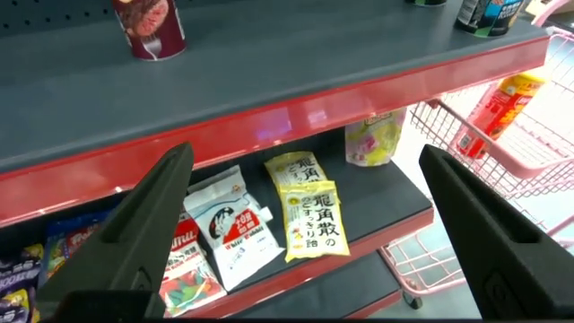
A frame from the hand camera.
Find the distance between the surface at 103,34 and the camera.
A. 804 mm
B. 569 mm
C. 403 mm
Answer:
C.
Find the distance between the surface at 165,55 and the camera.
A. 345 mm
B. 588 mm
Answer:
A.
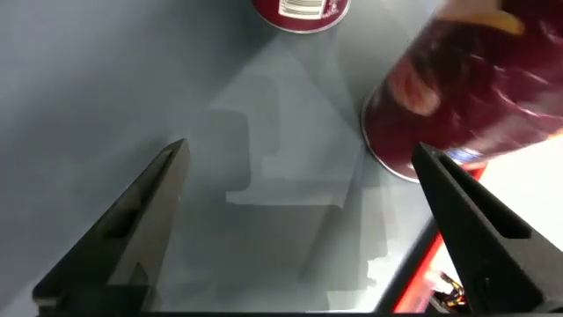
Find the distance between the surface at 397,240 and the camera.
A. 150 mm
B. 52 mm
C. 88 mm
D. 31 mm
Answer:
A.
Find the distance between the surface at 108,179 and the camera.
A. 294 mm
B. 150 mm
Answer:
B.
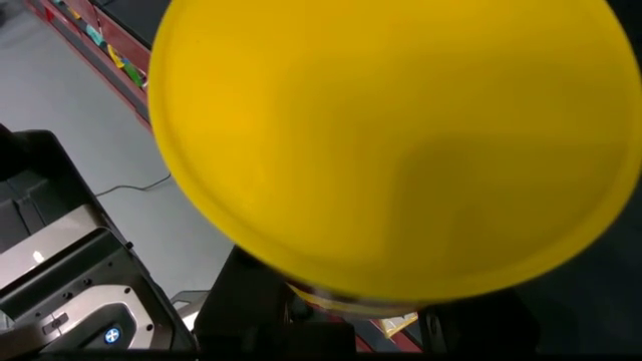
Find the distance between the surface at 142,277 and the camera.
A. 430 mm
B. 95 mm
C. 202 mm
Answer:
A.
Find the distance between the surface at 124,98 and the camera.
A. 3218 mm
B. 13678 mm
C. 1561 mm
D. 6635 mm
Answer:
C.
